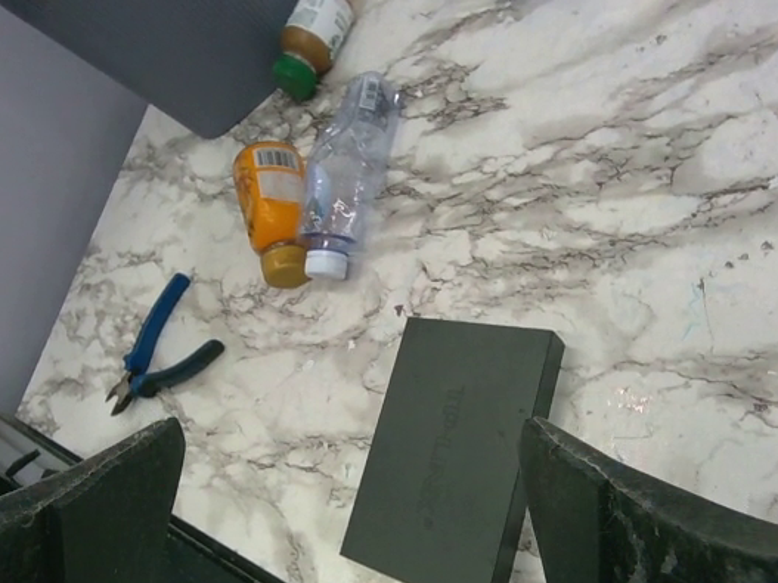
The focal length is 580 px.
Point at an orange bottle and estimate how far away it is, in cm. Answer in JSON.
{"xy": [269, 168], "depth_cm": 47.0}
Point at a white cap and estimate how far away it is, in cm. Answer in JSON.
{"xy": [325, 264], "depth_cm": 43.9}
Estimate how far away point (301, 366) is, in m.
0.46
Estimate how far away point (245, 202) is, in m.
0.48
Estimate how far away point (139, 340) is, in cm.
57.2
